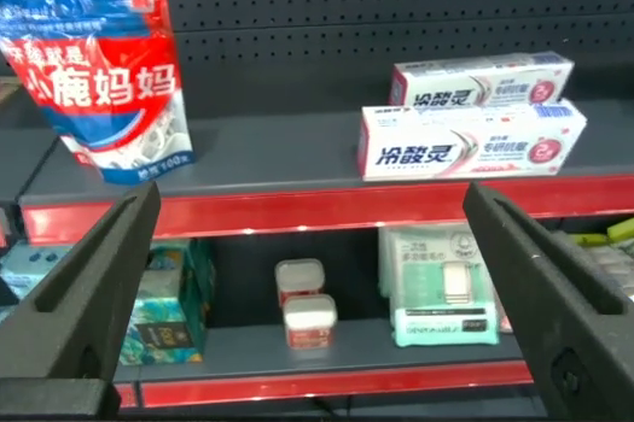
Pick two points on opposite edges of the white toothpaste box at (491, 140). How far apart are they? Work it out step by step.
Real size: about 19.0 cm
Opposite edges: (361, 145), (578, 137)
Size in pixels = sqrt((578 - 361)^2 + (145 - 137)^2) = 217 px
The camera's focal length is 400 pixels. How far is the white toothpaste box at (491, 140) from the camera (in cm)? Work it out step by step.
Distance = focal length * real size / size in pixels = 400 * 19.0 / 217 = 35.0 cm
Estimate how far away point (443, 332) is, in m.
0.69
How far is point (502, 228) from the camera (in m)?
0.11
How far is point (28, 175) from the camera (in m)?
0.40
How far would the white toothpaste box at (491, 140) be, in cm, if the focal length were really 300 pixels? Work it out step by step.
Distance = focal length * real size / size in pixels = 300 * 19.0 / 217 = 26.3 cm
